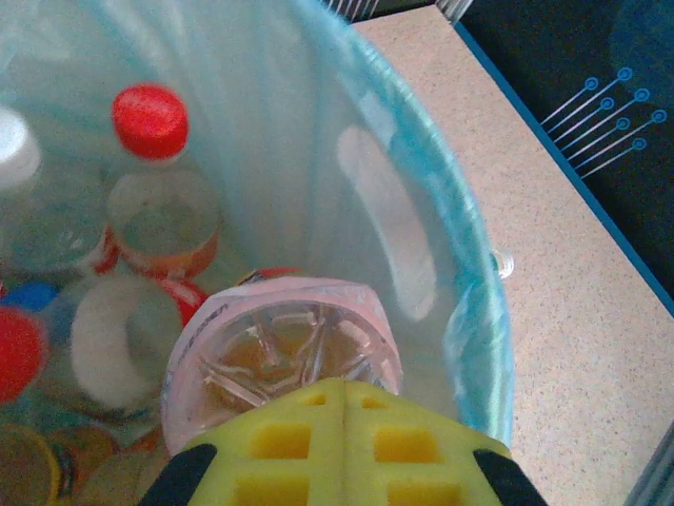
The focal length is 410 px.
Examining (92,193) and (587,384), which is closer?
(92,193)

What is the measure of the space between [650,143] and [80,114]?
681 millimetres

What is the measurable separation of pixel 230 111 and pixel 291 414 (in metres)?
0.187

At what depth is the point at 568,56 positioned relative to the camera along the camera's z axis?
0.602m

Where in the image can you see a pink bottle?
(279, 352)

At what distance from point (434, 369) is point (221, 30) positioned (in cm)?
16.8

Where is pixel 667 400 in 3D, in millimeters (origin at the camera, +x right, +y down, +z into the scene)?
(444, 198, 545)

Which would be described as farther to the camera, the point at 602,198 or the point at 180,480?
the point at 602,198

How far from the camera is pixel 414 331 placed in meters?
0.169

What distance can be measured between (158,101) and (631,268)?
0.692 meters

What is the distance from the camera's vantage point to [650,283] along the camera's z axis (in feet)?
2.060

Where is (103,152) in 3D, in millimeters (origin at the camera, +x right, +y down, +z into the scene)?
(-129, -55, 225)

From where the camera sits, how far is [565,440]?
0.470 m

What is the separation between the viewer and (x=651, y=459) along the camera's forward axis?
50.3 cm

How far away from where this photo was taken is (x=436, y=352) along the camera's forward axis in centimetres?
15.0

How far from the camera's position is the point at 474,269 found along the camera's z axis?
0.437 ft

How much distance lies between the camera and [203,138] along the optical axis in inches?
9.52

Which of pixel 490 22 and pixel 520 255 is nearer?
pixel 520 255
